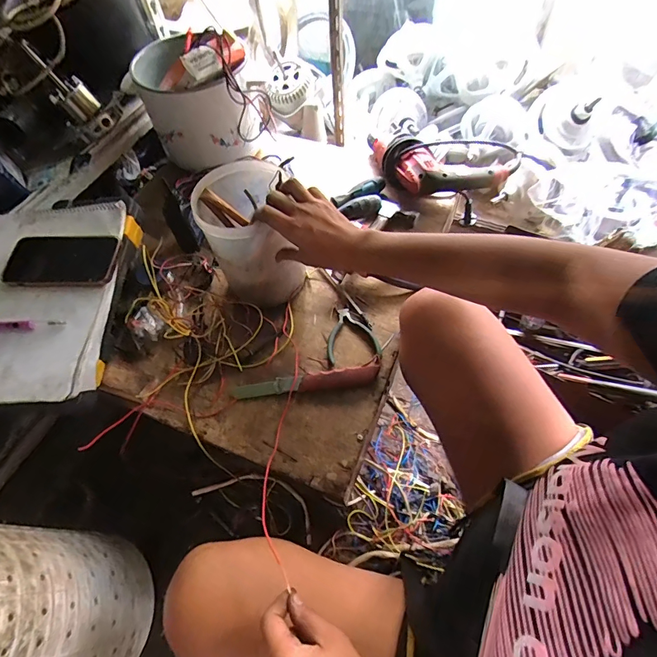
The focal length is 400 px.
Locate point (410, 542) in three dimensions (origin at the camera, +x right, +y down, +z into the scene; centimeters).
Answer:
(14.8, 38.8, 71.8)

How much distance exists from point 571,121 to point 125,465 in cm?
114.5

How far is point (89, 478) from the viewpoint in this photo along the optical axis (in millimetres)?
756

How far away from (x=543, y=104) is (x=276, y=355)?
2.765 ft

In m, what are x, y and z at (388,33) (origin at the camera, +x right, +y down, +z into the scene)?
(0.163, -0.803, 1.076)

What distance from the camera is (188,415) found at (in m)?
0.550

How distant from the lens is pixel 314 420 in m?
0.540

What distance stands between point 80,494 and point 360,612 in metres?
0.593

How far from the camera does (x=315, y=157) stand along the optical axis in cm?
90.4

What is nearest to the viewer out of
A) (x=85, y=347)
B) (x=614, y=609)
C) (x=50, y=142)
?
(x=614, y=609)

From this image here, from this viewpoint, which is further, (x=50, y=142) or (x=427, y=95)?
(x=427, y=95)

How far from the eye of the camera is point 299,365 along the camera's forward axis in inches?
22.96

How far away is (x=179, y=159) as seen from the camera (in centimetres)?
78.1

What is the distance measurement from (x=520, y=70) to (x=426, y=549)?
1.050 m

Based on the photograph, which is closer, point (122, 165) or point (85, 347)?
point (85, 347)

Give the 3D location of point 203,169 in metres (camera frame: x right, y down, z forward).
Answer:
(-0.248, -0.315, 0.784)

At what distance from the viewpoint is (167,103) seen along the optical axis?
2.236 ft

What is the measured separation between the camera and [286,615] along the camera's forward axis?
13.77 inches

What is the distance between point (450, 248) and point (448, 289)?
0.048m

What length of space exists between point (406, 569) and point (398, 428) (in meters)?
0.259

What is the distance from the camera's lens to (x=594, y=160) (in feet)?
2.449

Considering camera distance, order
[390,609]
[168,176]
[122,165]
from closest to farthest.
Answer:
[390,609], [168,176], [122,165]

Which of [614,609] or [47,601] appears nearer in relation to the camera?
[614,609]
